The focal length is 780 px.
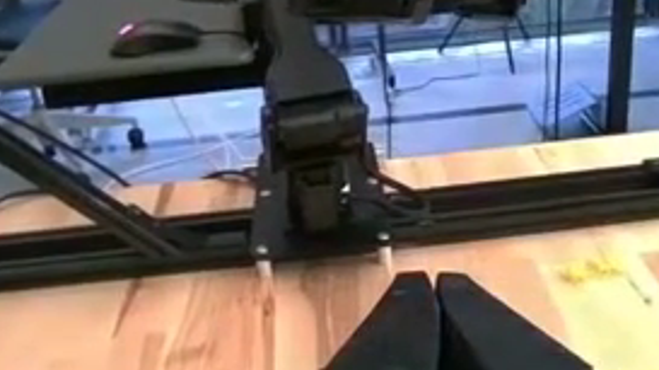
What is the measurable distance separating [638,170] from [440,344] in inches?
28.98

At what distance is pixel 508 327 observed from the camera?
0.277 feet

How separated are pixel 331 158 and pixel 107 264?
8.83 inches

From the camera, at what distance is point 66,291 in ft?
2.297

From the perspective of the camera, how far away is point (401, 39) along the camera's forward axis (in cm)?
354.0

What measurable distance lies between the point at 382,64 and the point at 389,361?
320.3cm

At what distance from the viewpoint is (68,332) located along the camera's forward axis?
0.649 meters

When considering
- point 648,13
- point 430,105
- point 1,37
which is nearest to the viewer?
point 1,37

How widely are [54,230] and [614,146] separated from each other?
1.923 ft

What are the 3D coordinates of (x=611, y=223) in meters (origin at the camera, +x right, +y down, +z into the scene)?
(0.261, 0.036, 0.707)

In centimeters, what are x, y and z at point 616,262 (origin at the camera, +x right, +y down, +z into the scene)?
(24.5, 6.6, 65.3)

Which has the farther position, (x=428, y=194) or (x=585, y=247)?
(x=428, y=194)

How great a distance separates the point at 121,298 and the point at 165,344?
86mm

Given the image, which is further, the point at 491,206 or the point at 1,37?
the point at 1,37

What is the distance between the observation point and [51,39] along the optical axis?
1.196 m

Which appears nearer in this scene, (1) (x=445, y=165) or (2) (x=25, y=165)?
(2) (x=25, y=165)

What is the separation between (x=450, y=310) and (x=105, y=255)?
2.194ft

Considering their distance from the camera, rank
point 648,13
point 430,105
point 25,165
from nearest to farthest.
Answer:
1. point 25,165
2. point 430,105
3. point 648,13

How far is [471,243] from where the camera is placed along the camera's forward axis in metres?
0.704

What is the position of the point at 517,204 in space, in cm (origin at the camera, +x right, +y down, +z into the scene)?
(17.9, 1.8, 73.3)

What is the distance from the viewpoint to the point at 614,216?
0.706 meters

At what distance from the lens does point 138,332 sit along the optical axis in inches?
25.14

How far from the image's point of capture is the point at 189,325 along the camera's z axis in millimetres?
638
